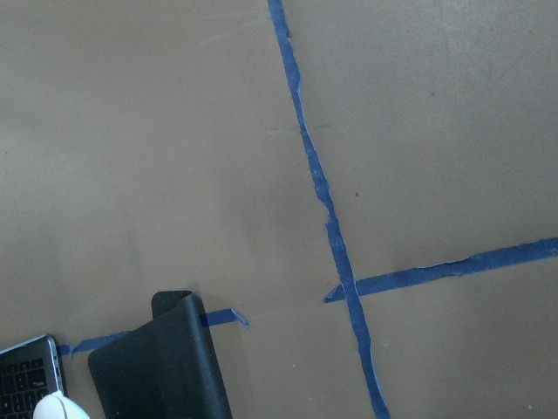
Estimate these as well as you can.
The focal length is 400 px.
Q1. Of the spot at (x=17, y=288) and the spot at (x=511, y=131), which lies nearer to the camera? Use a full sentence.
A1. The spot at (x=17, y=288) and the spot at (x=511, y=131) differ in depth, and the closer of them is the spot at (x=511, y=131).

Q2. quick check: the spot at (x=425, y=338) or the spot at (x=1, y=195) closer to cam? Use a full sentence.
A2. From the camera's viewpoint, the closer of the spot at (x=425, y=338) and the spot at (x=1, y=195) is the spot at (x=425, y=338).

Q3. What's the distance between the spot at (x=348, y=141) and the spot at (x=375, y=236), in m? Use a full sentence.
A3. distance from the spot at (x=348, y=141) to the spot at (x=375, y=236) is roughly 0.063 m

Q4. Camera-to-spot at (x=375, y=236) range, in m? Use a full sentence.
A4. Seen from the camera, the spot at (x=375, y=236) lies at a depth of 0.254 m.

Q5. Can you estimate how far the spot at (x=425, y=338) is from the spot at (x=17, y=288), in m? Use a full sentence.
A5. The spot at (x=17, y=288) and the spot at (x=425, y=338) are 0.388 m apart.

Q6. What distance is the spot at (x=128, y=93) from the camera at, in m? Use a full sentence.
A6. Looking through the camera, the spot at (x=128, y=93) is about 0.346 m away.

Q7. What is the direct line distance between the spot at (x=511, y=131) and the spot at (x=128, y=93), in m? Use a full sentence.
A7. The spot at (x=511, y=131) and the spot at (x=128, y=93) sit about 0.292 m from each other.

